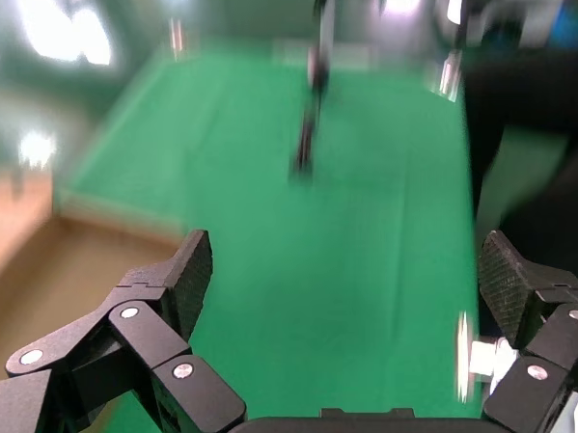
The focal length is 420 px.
A straight line from the surface at 120,414 to the surface at 62,276 would be 18.2 cm long.
Looking through the camera, the surface at 69,249 is about 53.9 cm away.
From the camera's viewpoint, the closer of the surface at 120,414 and the surface at 109,248 is the surface at 120,414.
The surface at 247,284 has a depth from the camera of 51.6 cm.
